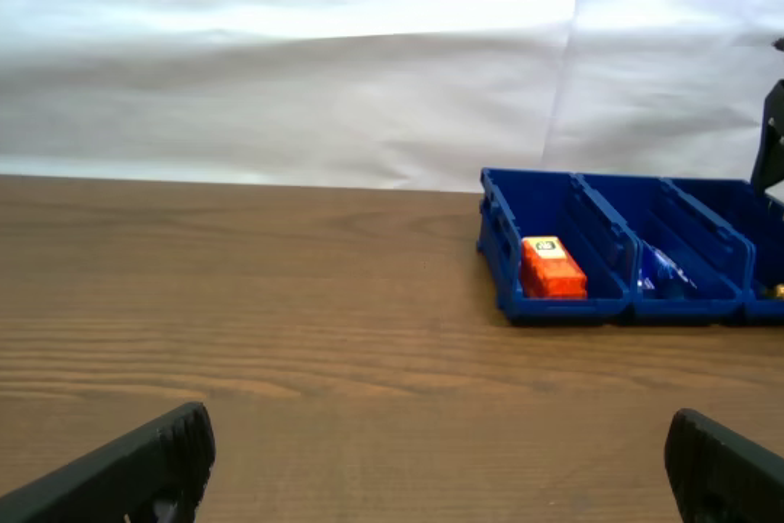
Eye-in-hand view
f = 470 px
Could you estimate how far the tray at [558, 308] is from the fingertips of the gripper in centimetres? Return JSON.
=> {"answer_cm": 29.5}
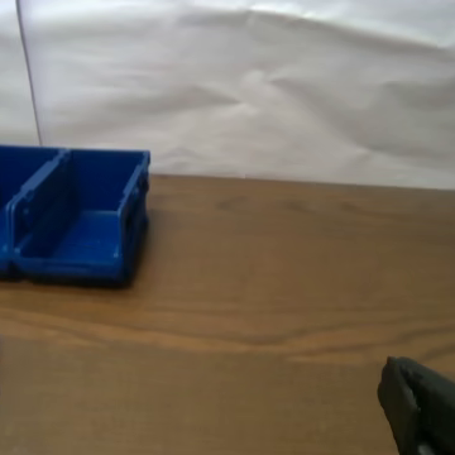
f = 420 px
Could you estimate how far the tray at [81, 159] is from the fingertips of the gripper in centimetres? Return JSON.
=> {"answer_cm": 41.7}
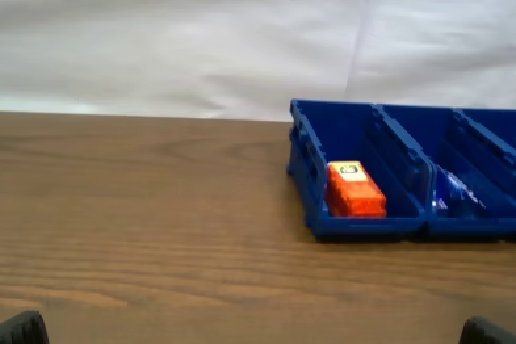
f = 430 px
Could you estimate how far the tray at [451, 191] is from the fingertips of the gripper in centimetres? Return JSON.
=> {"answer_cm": 39.5}
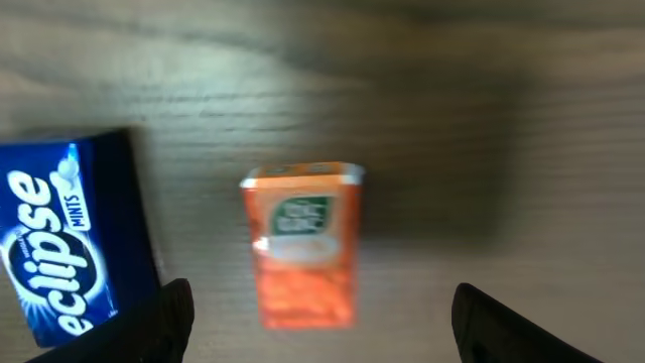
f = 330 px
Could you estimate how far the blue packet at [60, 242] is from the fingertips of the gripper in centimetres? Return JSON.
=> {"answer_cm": 8.9}
